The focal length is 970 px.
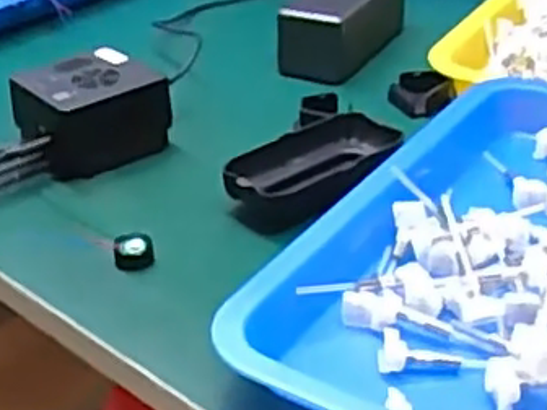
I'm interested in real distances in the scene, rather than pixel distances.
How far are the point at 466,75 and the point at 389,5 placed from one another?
0.427 feet

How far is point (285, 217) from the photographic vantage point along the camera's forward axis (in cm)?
55.2

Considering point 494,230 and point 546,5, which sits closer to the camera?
point 494,230

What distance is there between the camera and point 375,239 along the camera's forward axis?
50.8 centimetres

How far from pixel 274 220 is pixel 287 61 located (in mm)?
191

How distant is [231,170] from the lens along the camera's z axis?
0.55 meters

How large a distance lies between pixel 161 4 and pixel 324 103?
0.28 metres

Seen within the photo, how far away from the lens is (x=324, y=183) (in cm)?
54.7

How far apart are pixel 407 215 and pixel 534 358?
126 millimetres

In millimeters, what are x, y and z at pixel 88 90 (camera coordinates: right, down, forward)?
(-111, -69, 586)

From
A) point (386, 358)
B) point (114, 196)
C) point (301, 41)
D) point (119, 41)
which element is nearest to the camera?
point (386, 358)

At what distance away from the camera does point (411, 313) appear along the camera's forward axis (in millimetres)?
453

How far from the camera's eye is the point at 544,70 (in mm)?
670

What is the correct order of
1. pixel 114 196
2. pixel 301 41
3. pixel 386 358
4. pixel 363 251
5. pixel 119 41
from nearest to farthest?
pixel 386 358
pixel 363 251
pixel 114 196
pixel 301 41
pixel 119 41

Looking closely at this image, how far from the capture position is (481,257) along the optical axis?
49.8 cm

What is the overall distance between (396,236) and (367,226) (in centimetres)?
1.6

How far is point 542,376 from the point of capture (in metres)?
0.40

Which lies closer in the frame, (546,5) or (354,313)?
(354,313)

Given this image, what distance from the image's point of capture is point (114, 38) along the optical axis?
30.97 inches

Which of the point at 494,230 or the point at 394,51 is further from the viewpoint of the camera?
the point at 394,51

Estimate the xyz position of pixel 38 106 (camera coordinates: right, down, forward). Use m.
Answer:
(-0.144, -0.060, 0.596)

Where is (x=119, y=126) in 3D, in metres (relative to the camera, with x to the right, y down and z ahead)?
(-0.094, -0.048, 0.592)

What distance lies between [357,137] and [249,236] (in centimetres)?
10.3
